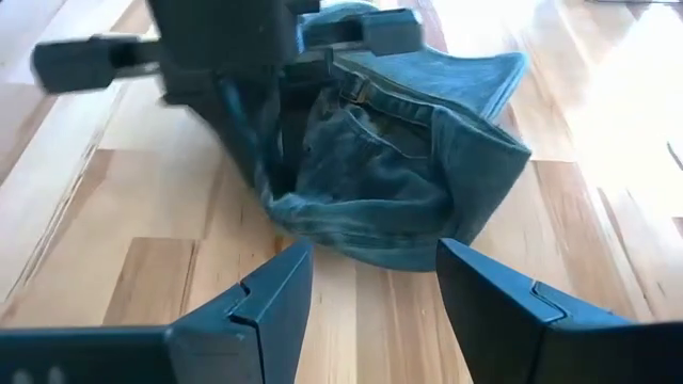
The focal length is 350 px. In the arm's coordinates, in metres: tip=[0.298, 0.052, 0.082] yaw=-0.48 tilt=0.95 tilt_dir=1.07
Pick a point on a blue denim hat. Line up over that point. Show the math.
Blue denim hat: at (427, 160)
Where the gripper would land: (363, 327)
Error right in the picture ~ 0.043 m
Error up in the picture ~ 0.104 m
Picture right, in the arm's axes = (cos(yaw), sin(yaw)) = (cos(-0.48), sin(-0.48)) = (0.887, -0.462)
Picture up, in the arm's axes = (-sin(yaw), cos(yaw)) = (0.462, 0.887)
Move = error right * picture right + error up * picture up = 0.043 * (0.887, -0.462) + 0.104 * (0.462, 0.887) = (0.086, 0.072) m
Target = tip + move = (0.298, 0.052) + (0.086, 0.072) = (0.384, 0.124) m
Distance to move = sqrt(0.086**2 + 0.072**2) = 0.112 m
Lined up already (within 0.02 m)? 0.112 >= 0.02, so no
